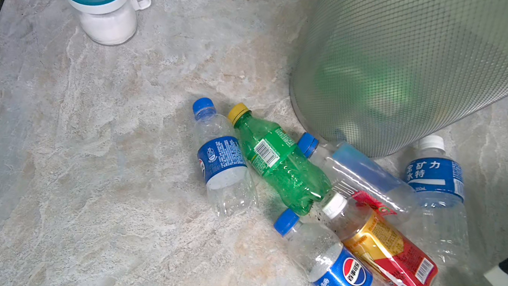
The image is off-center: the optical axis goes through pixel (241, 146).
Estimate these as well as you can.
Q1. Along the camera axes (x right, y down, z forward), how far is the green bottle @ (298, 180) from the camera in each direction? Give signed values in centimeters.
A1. [7.4, 2.9, 30.6]

